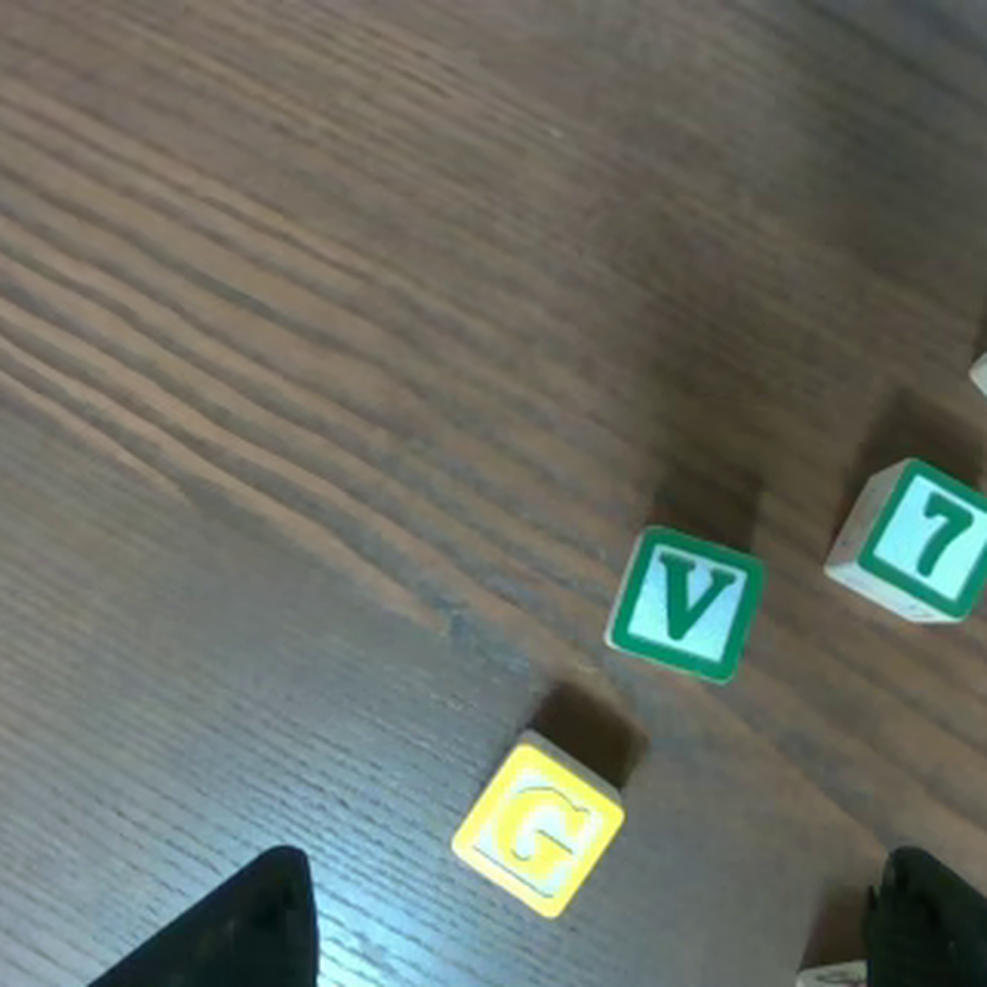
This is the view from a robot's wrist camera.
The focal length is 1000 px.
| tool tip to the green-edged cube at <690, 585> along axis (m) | 0.14 |
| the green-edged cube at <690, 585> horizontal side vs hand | right |
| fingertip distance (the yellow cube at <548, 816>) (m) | 0.14 |
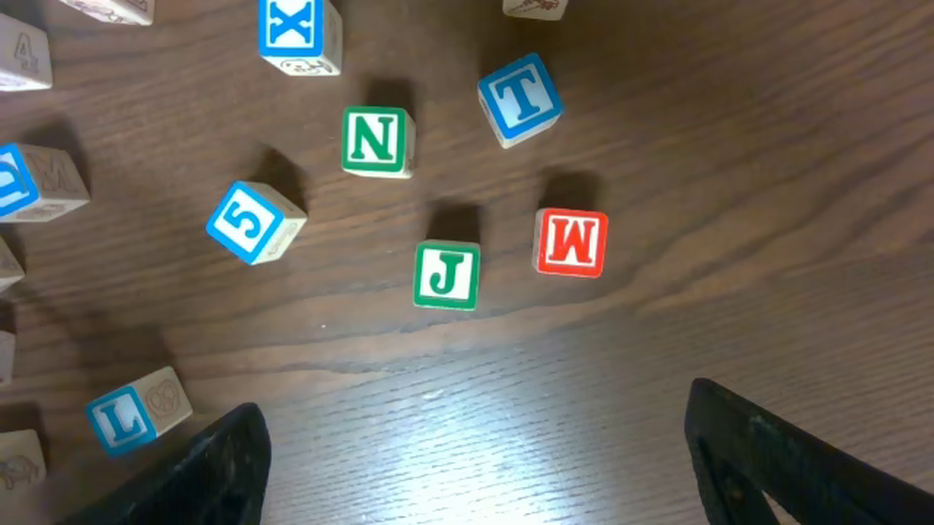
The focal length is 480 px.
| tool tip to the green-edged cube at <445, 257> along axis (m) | 0.13 |
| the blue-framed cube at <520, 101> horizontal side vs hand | right |
